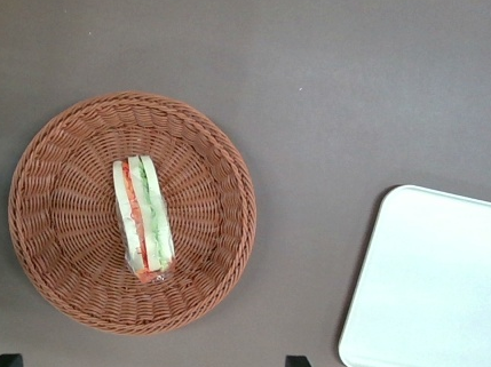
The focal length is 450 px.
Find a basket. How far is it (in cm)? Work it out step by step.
Position in the image: (50, 208)
Opposite edges: (8, 213), (255, 213)
Size in pixels = 255 − 8 = 247 px
Real size ≈ 29.2 cm
Depth = focal length × real size ÷ size in pixels = 450 × 29.2 ÷ 247 = 53.2 cm
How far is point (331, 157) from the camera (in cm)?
57.0
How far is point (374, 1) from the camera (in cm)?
53.5
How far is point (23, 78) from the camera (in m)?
0.547
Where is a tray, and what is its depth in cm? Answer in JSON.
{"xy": [462, 294], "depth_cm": 60.5}
